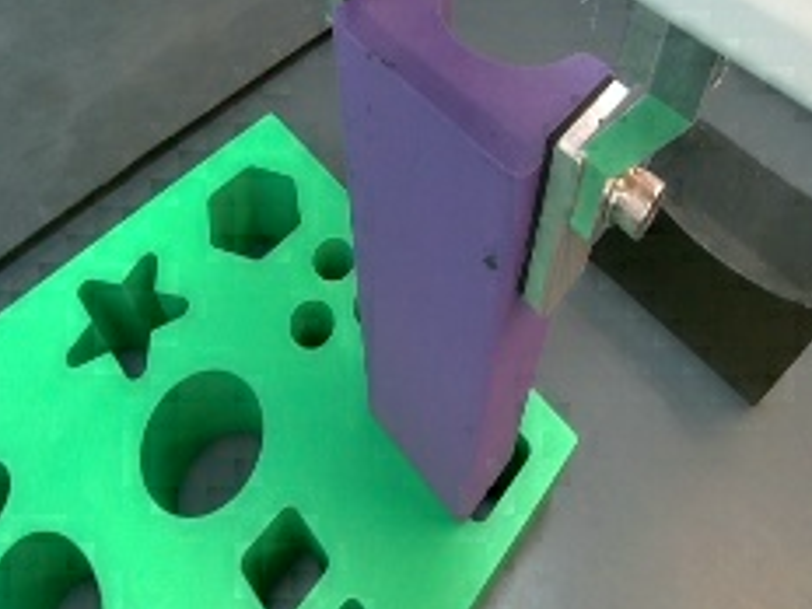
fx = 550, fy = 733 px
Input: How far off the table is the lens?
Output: 271 mm
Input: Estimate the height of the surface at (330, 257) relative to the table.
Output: 37 mm
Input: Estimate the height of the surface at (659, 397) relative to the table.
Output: 0 mm
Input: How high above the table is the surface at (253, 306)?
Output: 49 mm
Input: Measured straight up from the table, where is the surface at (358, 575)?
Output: 49 mm
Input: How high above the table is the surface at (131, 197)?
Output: 0 mm
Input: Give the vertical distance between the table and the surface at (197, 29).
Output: 35 mm
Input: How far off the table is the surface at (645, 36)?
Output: 217 mm
